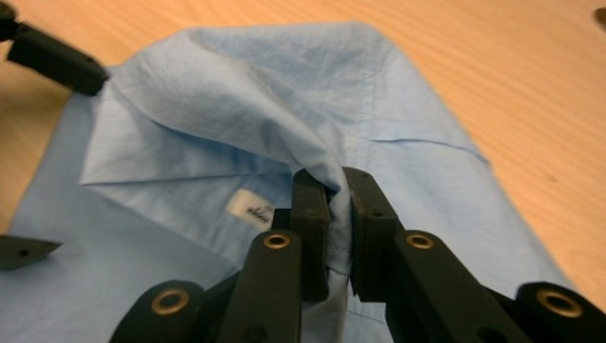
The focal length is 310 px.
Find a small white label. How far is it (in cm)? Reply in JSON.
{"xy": [249, 206], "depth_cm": 15.1}
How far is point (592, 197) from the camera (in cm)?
19.1
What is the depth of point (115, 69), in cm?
18.3
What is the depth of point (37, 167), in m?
0.154
